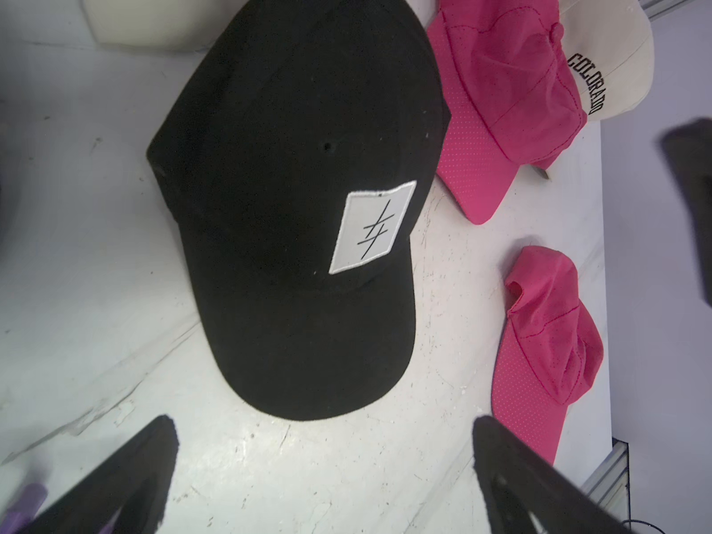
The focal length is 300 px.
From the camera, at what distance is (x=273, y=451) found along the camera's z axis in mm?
190

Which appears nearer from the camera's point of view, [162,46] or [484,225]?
[162,46]

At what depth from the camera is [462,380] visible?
1.031ft

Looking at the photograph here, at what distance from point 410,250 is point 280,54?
0.595 feet

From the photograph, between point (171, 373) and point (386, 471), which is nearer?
point (171, 373)

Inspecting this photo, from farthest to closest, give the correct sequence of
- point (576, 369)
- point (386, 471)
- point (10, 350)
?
point (576, 369)
point (386, 471)
point (10, 350)

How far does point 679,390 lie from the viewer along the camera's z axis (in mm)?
572

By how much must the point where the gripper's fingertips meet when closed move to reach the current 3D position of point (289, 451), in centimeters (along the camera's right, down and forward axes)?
(-3.6, 6.5, 10.1)

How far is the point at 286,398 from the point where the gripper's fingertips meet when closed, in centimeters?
10.2

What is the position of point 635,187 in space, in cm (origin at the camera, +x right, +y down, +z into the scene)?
(50.4, -13.6, 59.3)

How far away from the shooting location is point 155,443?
0.256 feet

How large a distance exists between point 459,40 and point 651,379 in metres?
0.661

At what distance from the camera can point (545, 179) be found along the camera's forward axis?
0.437 meters

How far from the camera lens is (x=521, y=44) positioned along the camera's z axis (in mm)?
293

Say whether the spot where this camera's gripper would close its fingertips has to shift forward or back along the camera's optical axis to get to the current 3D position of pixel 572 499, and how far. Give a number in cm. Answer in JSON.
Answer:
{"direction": "back", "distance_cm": 2.7}

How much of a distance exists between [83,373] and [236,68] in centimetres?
14.7

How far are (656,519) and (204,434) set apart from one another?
0.853 m

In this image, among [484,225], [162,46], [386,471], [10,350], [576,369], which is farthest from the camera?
[576,369]

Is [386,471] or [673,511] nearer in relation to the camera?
[386,471]

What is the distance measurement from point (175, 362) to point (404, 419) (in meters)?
0.190

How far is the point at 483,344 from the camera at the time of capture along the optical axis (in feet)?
1.106

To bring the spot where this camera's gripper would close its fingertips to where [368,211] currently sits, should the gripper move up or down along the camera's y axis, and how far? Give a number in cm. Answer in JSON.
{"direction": "up", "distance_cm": 7.5}

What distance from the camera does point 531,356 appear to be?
35.6 cm

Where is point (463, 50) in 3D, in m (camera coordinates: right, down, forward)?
(0.096, -0.185, 0.281)

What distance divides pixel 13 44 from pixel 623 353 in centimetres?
86.3

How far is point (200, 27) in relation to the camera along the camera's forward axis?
0.506 ft

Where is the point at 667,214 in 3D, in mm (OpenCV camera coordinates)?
(530, -84, 565)
